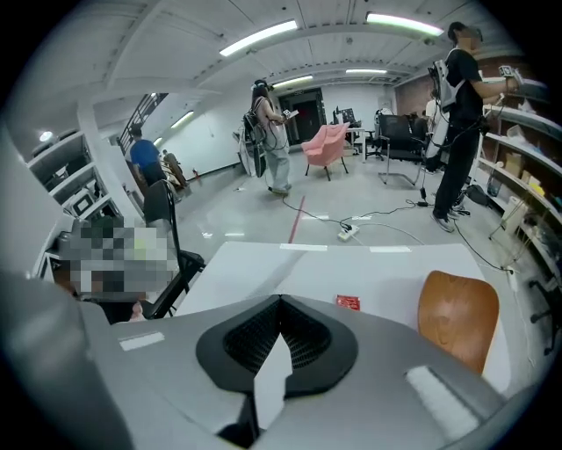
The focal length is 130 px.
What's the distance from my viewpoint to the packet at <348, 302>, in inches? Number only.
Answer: 10.7
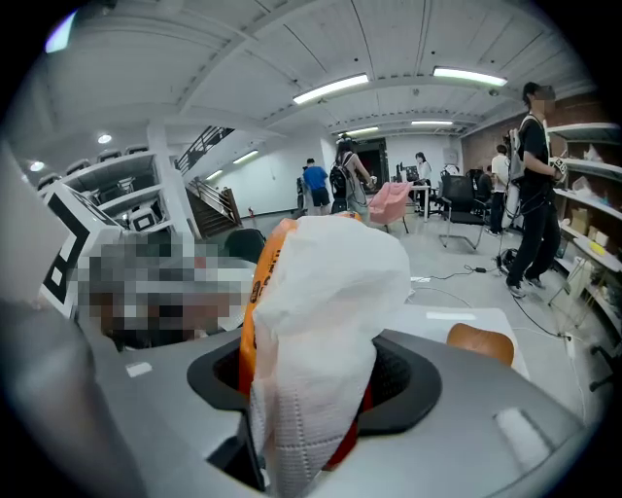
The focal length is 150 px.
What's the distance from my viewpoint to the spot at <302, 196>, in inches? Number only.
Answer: 146.5
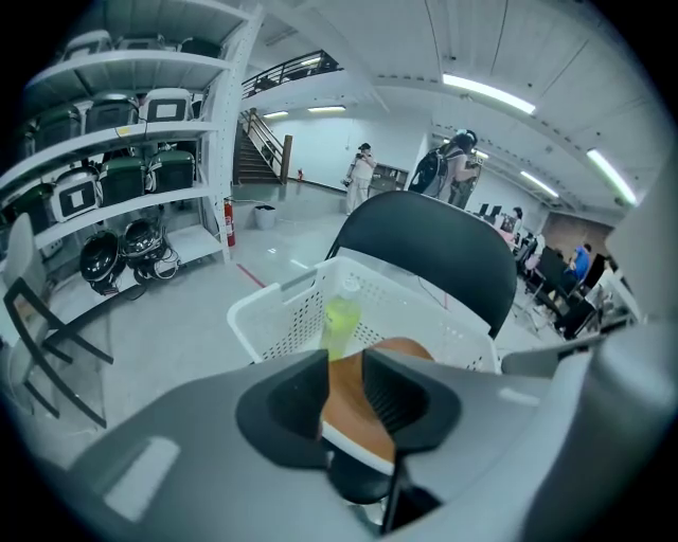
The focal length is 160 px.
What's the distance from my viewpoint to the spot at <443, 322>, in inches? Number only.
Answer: 10.3
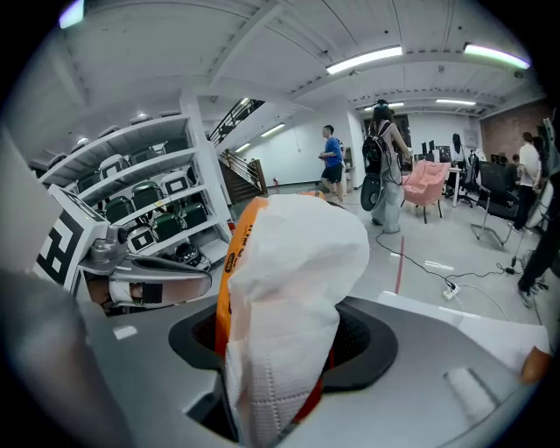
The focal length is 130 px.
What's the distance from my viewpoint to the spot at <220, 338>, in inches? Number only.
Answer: 2.7
